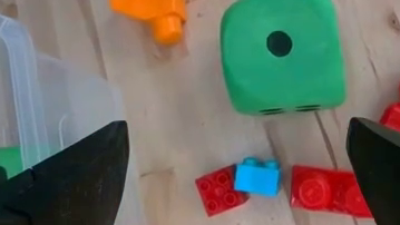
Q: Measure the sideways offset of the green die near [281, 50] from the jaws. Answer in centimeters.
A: Right: 3.4 centimeters
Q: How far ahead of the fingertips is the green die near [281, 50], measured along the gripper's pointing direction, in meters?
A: Approximately 0.130 meters
